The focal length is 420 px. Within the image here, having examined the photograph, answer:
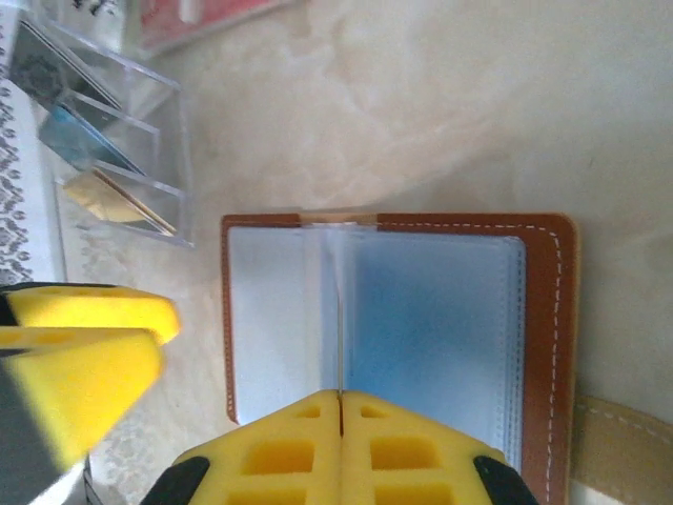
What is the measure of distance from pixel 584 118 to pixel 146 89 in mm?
224

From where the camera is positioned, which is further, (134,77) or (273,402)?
(134,77)

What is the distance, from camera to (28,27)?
0.192 m

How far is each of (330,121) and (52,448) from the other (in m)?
0.129

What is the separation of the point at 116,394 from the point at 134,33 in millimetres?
269

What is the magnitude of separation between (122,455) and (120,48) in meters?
0.391

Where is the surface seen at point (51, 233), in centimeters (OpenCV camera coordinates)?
(-43.2, -3.6, 61.9)

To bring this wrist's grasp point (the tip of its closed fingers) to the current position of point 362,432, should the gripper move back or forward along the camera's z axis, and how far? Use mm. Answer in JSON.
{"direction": "back", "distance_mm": 22}

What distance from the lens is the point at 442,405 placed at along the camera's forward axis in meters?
0.111

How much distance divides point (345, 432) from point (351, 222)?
0.080m

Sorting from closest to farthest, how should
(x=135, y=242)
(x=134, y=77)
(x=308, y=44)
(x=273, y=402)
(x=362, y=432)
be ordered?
(x=362, y=432), (x=308, y=44), (x=273, y=402), (x=134, y=77), (x=135, y=242)

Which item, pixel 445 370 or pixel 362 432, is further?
pixel 445 370

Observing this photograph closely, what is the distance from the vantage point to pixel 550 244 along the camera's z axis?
0.089 m

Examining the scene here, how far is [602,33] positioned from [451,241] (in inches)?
2.11

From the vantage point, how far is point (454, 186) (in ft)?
0.372

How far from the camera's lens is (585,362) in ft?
0.304

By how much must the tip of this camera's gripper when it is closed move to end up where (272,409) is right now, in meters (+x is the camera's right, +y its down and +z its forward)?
(-0.028, 0.029, 0.081)

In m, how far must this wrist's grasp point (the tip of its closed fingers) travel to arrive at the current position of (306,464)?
0.023

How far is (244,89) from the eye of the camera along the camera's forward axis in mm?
188

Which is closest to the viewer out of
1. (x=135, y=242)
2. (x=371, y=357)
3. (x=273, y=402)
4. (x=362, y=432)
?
(x=362, y=432)

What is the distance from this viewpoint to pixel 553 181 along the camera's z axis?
9.4 centimetres

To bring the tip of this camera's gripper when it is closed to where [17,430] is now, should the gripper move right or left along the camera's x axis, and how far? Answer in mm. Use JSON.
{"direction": "left", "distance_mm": 83}

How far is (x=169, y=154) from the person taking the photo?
9.51 inches

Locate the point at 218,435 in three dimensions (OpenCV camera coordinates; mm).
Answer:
(-71, 107, 246)

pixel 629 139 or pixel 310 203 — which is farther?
pixel 310 203

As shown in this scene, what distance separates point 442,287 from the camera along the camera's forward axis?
10.9 cm

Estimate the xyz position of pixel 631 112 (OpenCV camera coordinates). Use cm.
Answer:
(5.9, -2.9, 8.2)
